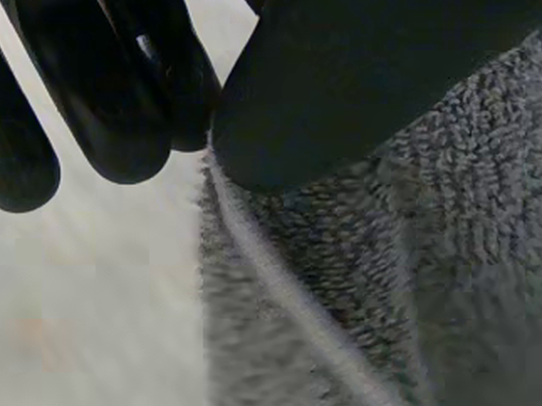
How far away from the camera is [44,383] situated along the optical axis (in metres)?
0.54

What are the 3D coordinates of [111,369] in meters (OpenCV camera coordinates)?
(-0.135, 0.142, 0.550)

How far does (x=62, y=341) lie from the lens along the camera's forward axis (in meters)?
0.55

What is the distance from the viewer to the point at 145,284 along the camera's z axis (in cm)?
57.5

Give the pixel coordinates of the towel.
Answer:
(422, 338)

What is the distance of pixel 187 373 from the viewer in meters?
0.56

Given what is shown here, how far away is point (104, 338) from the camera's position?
0.56 meters

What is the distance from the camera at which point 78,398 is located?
0.54 metres

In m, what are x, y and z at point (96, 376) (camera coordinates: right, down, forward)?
(-0.147, 0.147, 0.546)

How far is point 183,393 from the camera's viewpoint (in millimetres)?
554

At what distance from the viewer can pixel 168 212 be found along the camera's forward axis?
0.60 m
